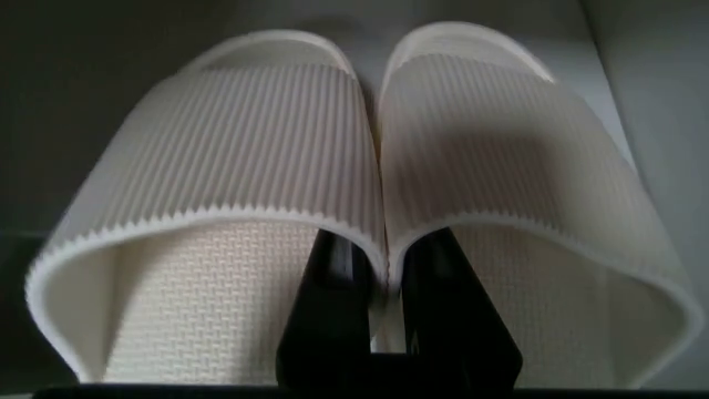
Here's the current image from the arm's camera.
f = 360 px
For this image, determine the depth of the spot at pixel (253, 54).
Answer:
About 15.7cm from the camera.
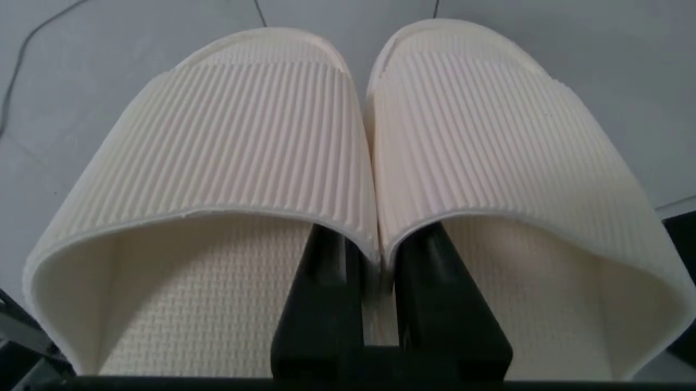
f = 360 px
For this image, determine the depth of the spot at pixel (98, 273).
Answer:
About 11.7cm from the camera.
